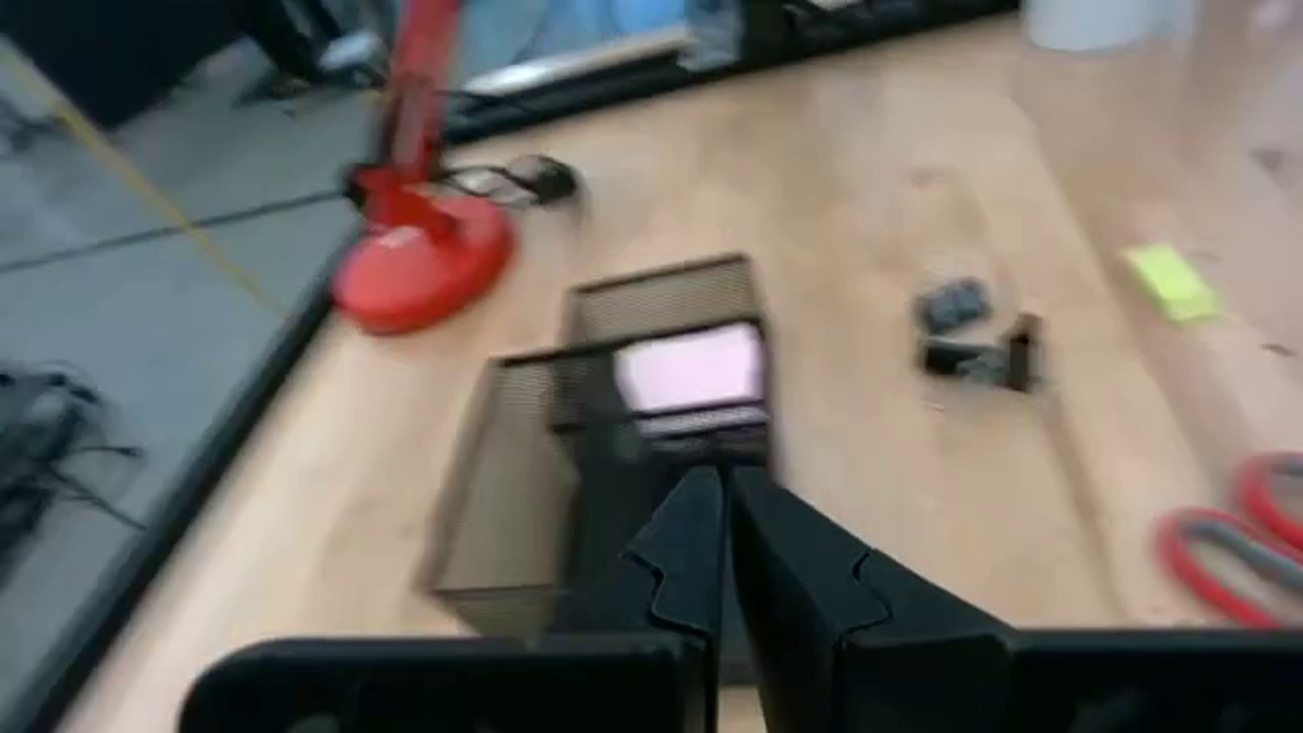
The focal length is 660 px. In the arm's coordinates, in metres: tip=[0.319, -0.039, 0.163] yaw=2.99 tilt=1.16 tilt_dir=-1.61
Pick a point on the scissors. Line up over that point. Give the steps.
Scissors: pixel (1265, 540)
Spot straight below the gripper: below the image
Gap right in the image ≈ 0.166 m
Gap up in the image ≈ 0.055 m
Image right, in the arm's axes = (cos(yaw), sin(yaw)) = (cos(2.99), sin(2.99)) = (-0.989, 0.151)
Image up, in the arm's axes = (-sin(yaw), cos(yaw)) = (-0.151, -0.989)
Move = gap right · image right + gap up · image up = 0.166 · (-0.989, 0.151) + 0.055 · (-0.151, -0.989) = (-0.172, -0.029) m
Target = tip + move = (0.319, -0.039) + (-0.172, -0.029) = (0.147, -0.068) m
Length of the move = √((-0.172)² + (-0.029)²) = 0.174 m
Lined up to begin with (within 0.02 m)? 0.174 ≥ 0.02, so no
